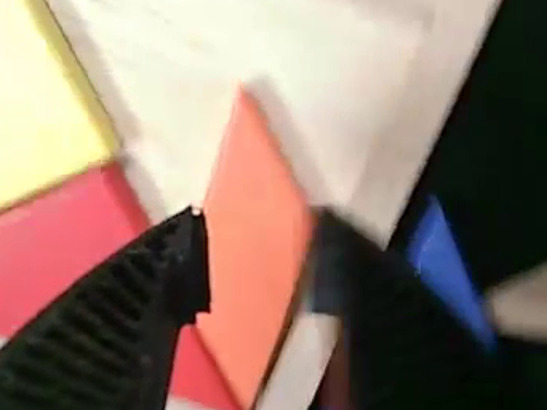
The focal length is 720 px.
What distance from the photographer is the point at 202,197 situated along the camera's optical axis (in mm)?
160

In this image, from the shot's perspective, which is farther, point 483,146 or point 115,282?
point 483,146

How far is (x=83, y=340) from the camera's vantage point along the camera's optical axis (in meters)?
0.10

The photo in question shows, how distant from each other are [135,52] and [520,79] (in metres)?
0.08

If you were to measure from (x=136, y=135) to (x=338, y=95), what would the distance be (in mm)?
44

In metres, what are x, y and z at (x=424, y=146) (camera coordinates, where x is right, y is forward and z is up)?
(0.031, 0.151, 0.012)

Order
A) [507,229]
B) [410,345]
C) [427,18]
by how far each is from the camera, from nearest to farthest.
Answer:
[410,345] < [427,18] < [507,229]

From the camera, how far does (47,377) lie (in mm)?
92

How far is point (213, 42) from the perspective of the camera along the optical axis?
148 millimetres

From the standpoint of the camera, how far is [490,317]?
0.567 feet

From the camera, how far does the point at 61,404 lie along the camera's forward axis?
88 millimetres

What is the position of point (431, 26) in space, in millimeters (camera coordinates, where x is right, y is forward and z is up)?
(31, 142, 35)

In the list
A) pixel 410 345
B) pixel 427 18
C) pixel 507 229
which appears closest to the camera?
pixel 410 345

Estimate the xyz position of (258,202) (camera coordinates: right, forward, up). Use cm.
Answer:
(-0.3, 15.7, 0.1)

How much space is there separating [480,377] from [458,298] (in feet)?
0.24

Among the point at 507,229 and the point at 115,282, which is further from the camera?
the point at 507,229

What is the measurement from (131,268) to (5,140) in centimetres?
5.9

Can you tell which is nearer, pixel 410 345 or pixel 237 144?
pixel 410 345

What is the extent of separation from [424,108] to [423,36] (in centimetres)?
1.5

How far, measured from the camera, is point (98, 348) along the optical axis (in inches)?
3.82

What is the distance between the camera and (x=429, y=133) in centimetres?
15.0

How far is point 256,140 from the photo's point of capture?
152mm

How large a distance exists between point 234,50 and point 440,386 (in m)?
0.08
